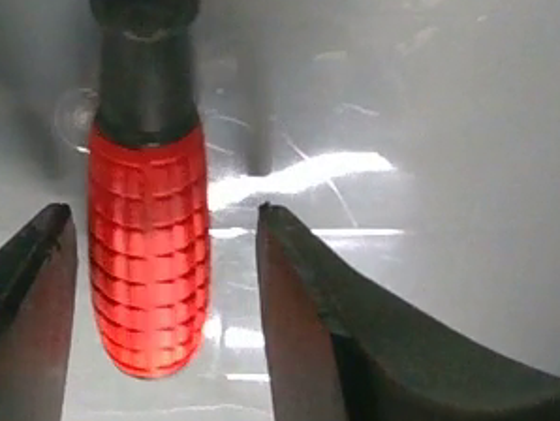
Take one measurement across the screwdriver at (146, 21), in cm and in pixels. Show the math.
True size ≈ 1.5 cm
Endpoints: (96, 24), (192, 20)
Apparent size = √((192 - 96)² + (24 - 20)²) = 96 px
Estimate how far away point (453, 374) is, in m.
0.074
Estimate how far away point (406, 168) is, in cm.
16.0
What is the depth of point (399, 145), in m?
0.156
